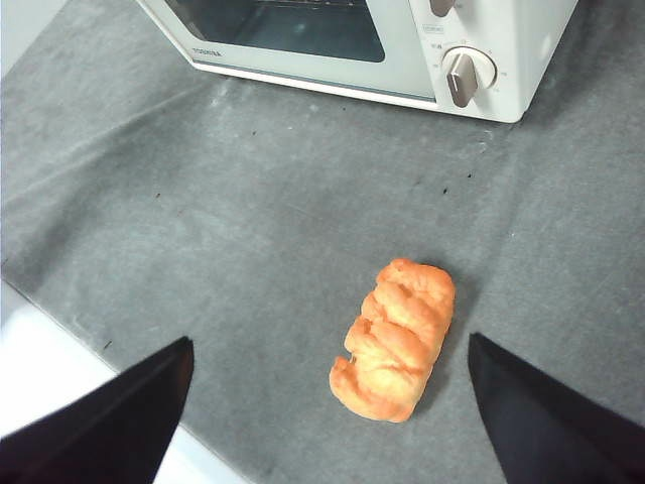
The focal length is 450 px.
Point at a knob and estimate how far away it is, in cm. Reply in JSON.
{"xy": [471, 71], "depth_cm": 29.0}
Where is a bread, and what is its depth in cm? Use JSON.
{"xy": [395, 338], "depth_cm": 28.5}
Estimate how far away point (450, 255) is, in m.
0.335
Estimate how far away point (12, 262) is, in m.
0.529
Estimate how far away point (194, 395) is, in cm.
36.4
